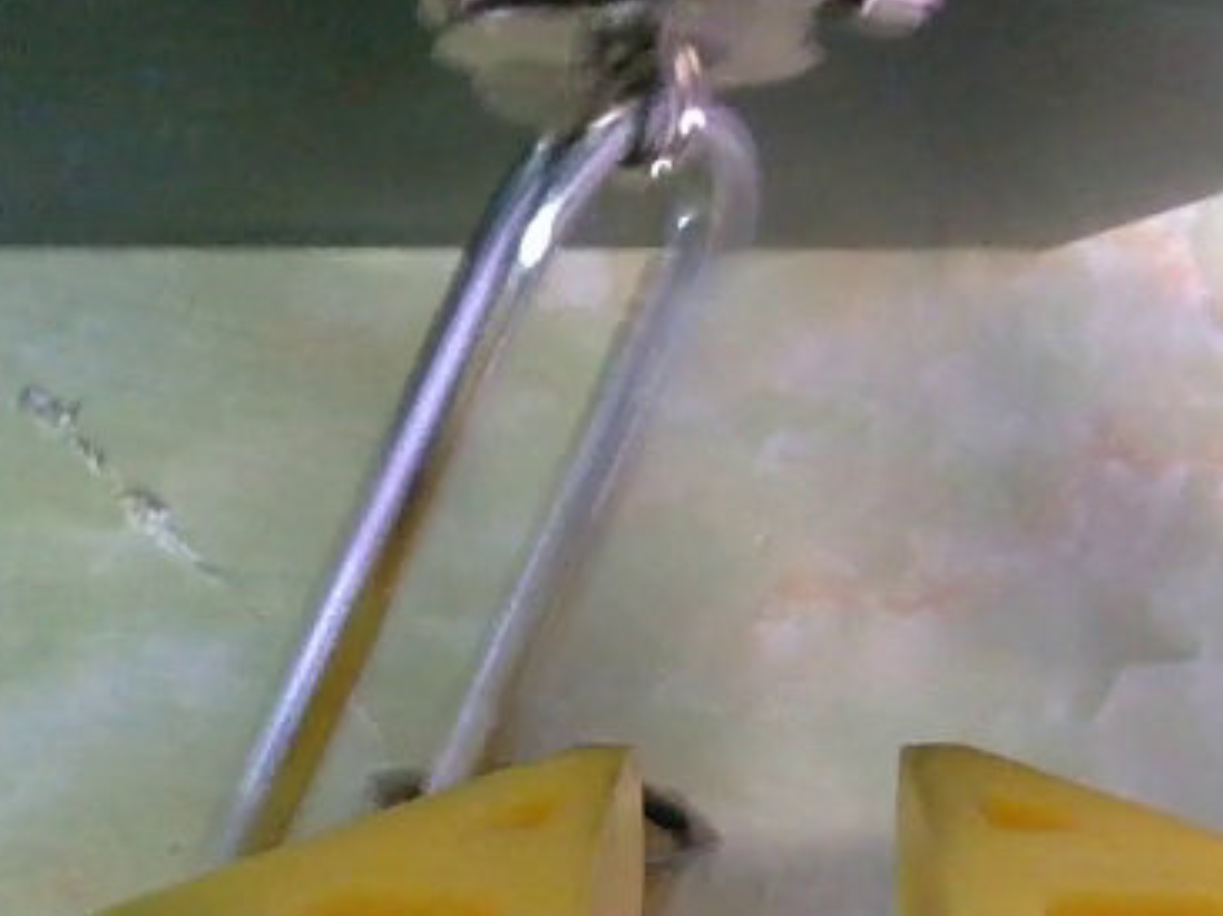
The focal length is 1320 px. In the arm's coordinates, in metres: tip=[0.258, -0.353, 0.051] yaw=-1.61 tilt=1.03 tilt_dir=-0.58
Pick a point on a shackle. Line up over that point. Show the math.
Shackle: at (502, 493)
Where the gripper would land: (511, 731)
Offset right in the image ≈ -0.003 m
Offset up in the image ≈ 0.022 m
Image right, in the arm's axes = (cos(yaw), sin(yaw)) = (cos(-1.61), sin(-1.61)) = (-0.039, -0.999)
Image up, in the arm's axes = (-sin(yaw), cos(yaw)) = (0.999, -0.039)
Move = offset right * image right + offset up * image up = -0.003 * (-0.039, -0.999) + 0.022 * (0.999, -0.039) = (0.022, 0.002) m
Target = tip + move = (0.258, -0.353) + (0.022, 0.002) = (0.280, -0.351) m
Distance to move = sqrt(0.022^2 + 0.002^2) = 0.022 m
Lined up to begin with (within 0.02 m)? 0.022 >= 0.02, so no
